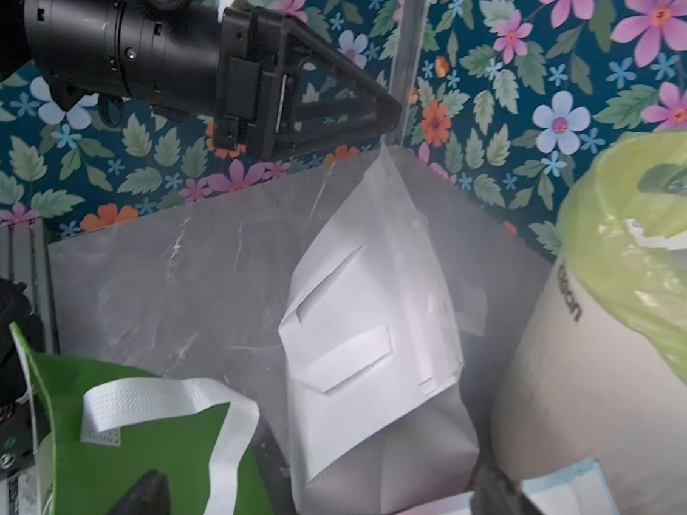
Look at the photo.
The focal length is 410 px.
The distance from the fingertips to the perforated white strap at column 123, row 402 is 0.179 m.
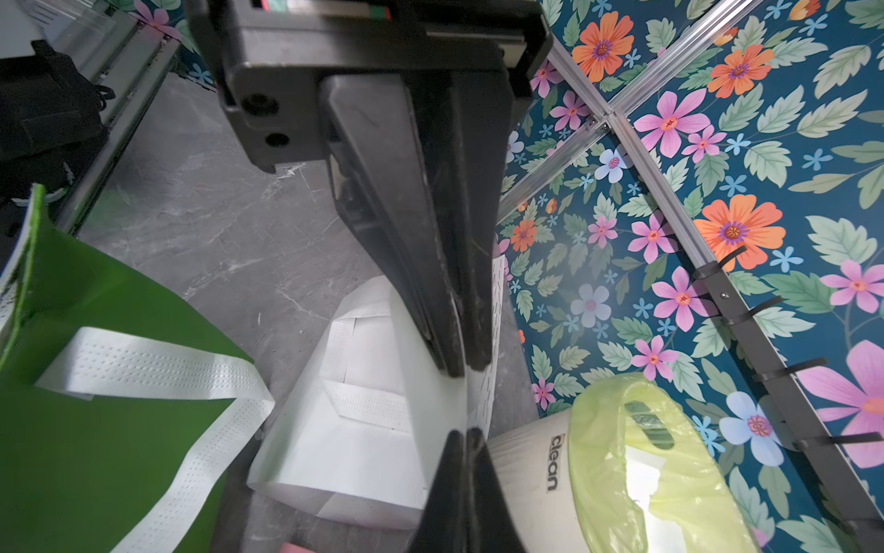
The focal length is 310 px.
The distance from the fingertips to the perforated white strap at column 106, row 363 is 0.161 m.
